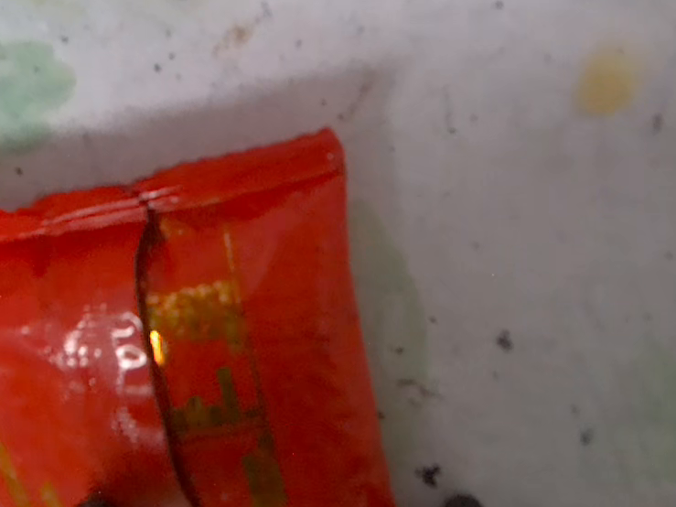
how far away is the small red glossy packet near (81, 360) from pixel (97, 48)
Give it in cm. 4.0cm.
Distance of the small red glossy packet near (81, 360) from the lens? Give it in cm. 8.0cm.
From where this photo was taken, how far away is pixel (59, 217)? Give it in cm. 8.0cm.
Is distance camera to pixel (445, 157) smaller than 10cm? Yes.
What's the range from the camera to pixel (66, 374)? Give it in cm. 8.1cm.
